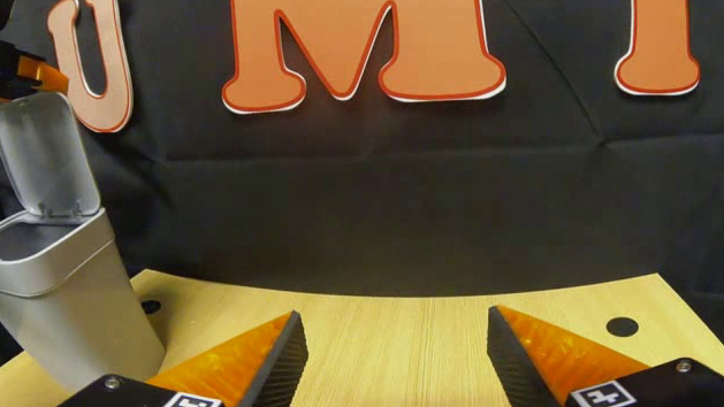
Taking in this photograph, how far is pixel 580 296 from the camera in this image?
1.789 feet

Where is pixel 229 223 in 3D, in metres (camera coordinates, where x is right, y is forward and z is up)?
(-0.217, 0.576, -0.042)

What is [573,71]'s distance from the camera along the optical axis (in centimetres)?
36.7

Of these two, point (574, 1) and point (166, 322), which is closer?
point (574, 1)

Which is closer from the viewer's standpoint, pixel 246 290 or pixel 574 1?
pixel 574 1

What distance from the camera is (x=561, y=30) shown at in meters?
0.343

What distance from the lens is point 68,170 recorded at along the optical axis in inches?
15.24

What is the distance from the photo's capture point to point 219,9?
38.8cm

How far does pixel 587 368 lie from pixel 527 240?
46.8 cm

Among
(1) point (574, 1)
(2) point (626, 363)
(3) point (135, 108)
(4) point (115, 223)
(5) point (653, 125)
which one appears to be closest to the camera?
(2) point (626, 363)

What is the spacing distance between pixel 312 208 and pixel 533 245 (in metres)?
0.343

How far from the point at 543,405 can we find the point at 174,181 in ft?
1.955

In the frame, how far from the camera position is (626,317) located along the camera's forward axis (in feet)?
1.512

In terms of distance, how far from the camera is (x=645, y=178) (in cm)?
43.0

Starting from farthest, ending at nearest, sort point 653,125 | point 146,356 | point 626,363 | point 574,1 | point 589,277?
point 589,277 → point 146,356 → point 653,125 → point 574,1 → point 626,363

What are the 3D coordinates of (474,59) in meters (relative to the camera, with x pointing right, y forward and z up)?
(0.130, 0.376, 0.186)

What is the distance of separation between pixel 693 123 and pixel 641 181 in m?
0.137

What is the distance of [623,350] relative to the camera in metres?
0.400

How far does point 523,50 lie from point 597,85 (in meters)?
0.116

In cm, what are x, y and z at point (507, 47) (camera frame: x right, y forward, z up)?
(17.0, 36.7, 20.3)

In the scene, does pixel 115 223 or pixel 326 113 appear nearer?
pixel 326 113

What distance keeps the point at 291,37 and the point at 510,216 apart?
1.325 ft

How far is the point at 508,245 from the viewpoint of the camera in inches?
20.76
